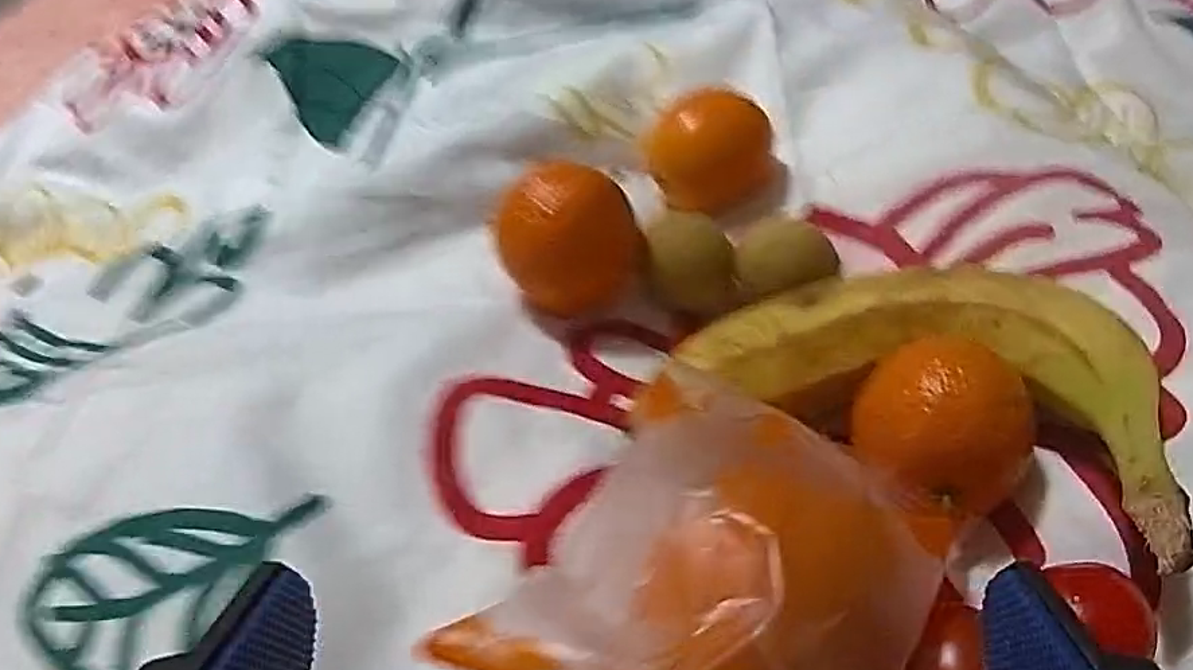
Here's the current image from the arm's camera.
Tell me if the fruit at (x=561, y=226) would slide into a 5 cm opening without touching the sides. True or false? true
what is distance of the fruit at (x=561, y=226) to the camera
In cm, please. 20.4 cm
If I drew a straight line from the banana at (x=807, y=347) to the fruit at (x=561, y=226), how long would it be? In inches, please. 2.7 in
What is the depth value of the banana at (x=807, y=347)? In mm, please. 182 mm
